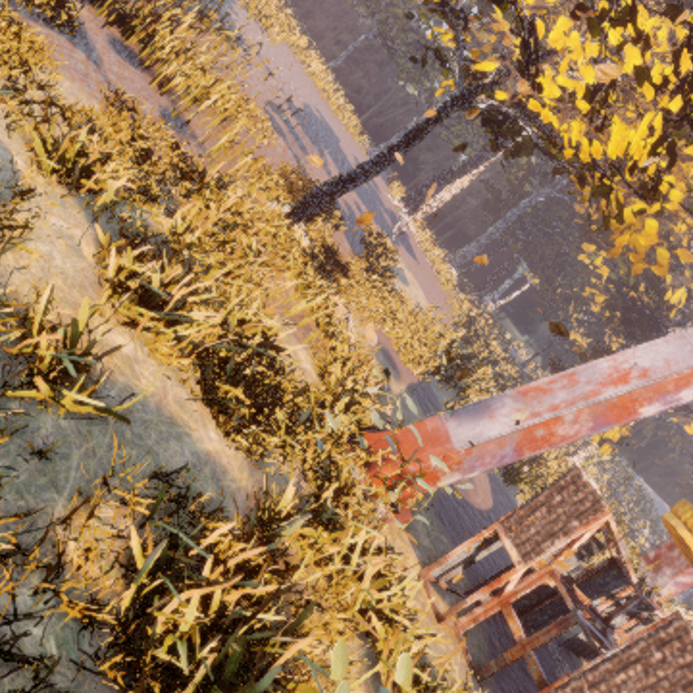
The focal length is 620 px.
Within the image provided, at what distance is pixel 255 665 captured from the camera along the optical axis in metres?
6.80

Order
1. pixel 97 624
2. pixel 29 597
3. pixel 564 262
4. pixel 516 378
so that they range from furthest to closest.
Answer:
pixel 564 262
pixel 516 378
pixel 97 624
pixel 29 597

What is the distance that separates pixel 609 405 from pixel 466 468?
3.47m

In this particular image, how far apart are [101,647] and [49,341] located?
3125 millimetres

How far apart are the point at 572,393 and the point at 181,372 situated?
9.03 meters

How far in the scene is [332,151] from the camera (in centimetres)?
3286

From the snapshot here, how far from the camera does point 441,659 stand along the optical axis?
9.84 metres

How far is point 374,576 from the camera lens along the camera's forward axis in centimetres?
972

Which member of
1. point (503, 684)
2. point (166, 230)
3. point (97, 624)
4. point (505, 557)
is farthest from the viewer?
point (505, 557)

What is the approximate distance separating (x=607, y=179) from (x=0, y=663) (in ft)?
50.1

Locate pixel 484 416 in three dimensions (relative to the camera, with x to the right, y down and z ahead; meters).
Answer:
(3.18, 1.53, 14.48)

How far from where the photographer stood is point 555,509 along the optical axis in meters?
12.8

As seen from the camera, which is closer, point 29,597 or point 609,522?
point 29,597

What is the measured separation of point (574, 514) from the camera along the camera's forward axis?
12518mm

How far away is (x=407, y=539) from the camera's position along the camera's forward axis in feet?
47.1

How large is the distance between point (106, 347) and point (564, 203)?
64.6 m

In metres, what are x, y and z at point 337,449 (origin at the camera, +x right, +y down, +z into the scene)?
(-0.17, 2.08, 13.30)

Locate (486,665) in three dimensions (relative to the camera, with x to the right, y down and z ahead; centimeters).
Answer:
(274, 612, 1292)

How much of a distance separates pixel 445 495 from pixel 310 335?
6.66m

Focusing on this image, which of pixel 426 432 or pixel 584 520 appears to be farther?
pixel 426 432

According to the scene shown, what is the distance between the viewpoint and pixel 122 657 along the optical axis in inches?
220

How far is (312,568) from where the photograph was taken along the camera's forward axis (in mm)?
9478

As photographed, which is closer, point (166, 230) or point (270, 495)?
point (270, 495)
